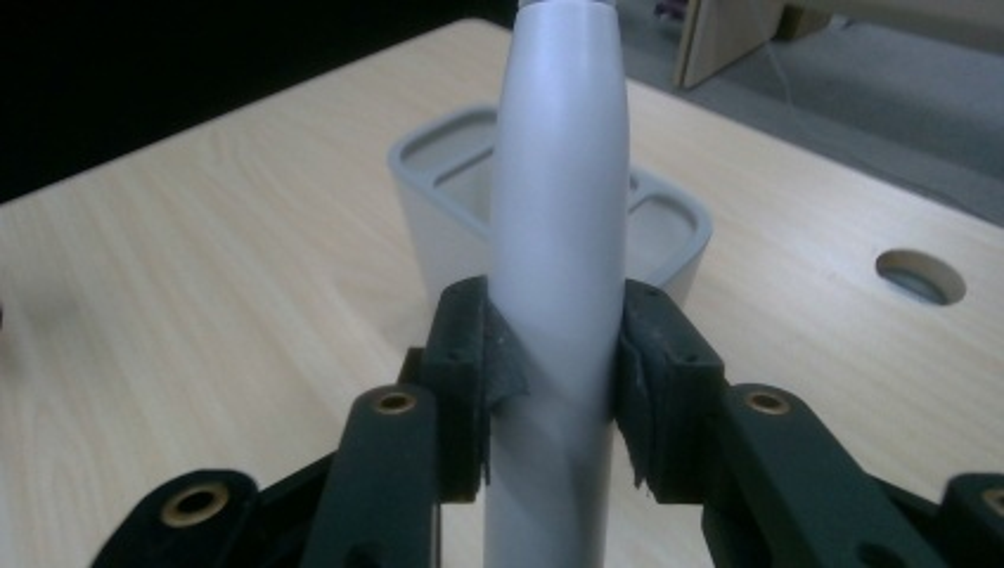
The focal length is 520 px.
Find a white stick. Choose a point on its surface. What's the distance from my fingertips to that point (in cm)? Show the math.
Where the fingertips would meet: at (541, 313), depth ~ 11.2 cm
White stick: at (560, 209), depth ~ 8.2 cm
Forward = object depth - fingertip depth = 8.2 - 11.2 = -3.0 cm
Right of the fingertips ~ 0.1 cm
Down from the fingertips ~ -1.8 cm
Distance = sqrt(forward**2 + right**2 + down**2) = sqrt((-3.0)**2 + 0.1**2 + (-1.8)**2) = 3.5 cm
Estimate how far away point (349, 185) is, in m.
0.427
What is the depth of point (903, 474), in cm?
24.9
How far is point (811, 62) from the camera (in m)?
2.023
